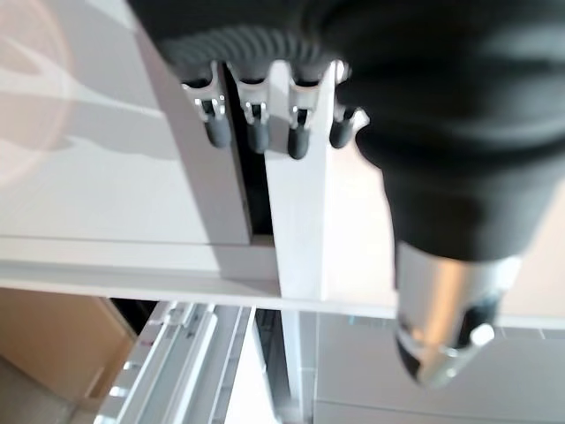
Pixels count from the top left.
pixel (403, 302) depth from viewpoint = 7.9cm.
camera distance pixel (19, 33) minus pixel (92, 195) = -8.1cm.
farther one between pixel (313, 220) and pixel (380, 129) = Pixel (313, 220).
